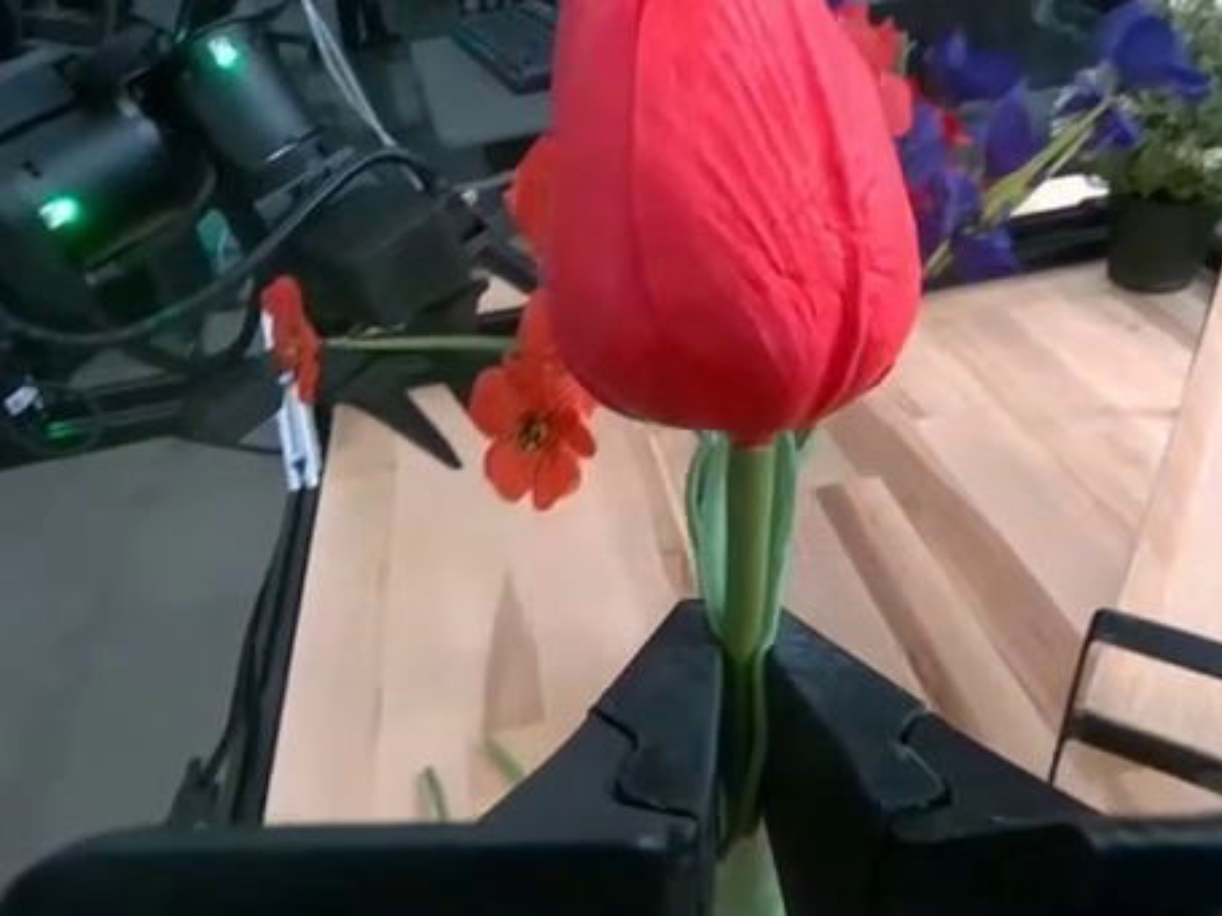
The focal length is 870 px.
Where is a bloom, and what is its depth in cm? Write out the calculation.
Pixel: (527, 415)
Edges: (512, 357), (553, 505)
Size in pixels = √((553 − 512)² + (505 − 357)²) = 154 px
True size ≈ 3.6 cm
Depth = focal length × true size / size in pixels = 870 × 3.6 / 154 = 20.3 cm
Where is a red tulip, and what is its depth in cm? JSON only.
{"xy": [731, 264], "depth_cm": 7.9}
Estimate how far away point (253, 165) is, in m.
0.33
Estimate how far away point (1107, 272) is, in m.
0.71
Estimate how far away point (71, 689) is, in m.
1.55
